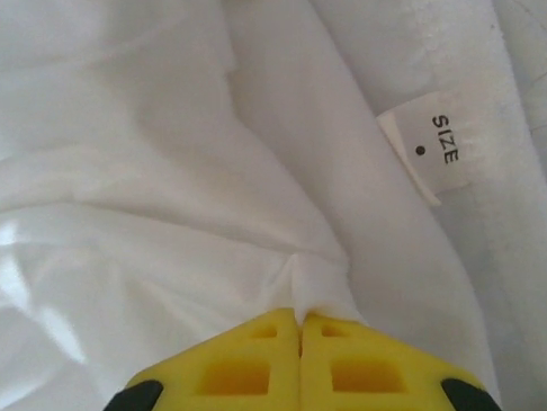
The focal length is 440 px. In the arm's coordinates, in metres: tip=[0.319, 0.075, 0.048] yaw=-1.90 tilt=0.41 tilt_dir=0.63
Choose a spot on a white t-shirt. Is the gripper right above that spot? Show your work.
White t-shirt: pixel (106, 119)
Where the gripper would land: (325, 289)
Offset right in the image ≈ -0.064 m
Offset up in the image ≈ 0.041 m
Image right, in the arm's axes = (cos(yaw), sin(yaw)) = (cos(-1.90), sin(-1.90)) = (-0.323, -0.946)
Image up, in the arm's axes = (-sin(yaw), cos(yaw)) = (0.946, -0.323)
Move = offset right × image right + offset up × image up = -0.064 × (-0.323, -0.946) + 0.041 × (0.946, -0.323) = (0.059, 0.047) m
Target = tip + move = (0.319, 0.075) + (0.059, 0.047) = (0.378, 0.122) m
Distance to move = √(0.059² + 0.047²) = 0.075 m
Lined up (within 0.02 m)? 0.075 ≥ 0.02, so no
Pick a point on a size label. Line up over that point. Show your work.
Size label: pixel (433, 144)
Where the gripper would land: (325, 289)
Offset right in the image ≈ 0.023 m
Offset up in the image ≈ 0.035 m
Image right, in the arm's axes = (cos(yaw), sin(yaw)) = (cos(-1.90), sin(-1.90)) = (-0.323, -0.946)
Image up, in the arm's axes = (-sin(yaw), cos(yaw)) = (0.946, -0.323)
Move = offset right × image right + offset up × image up = 0.023 × (-0.323, -0.946) + 0.035 × (0.946, -0.323) = (0.026, -0.033) m
Target = tip + move = (0.319, 0.075) + (0.026, -0.033) = (0.345, 0.042) m
Distance to move = √(0.026² + (-0.033)²) = 0.042 m
Lined up before the move (within 0.02 m)? 0.042 ≥ 0.02, so no
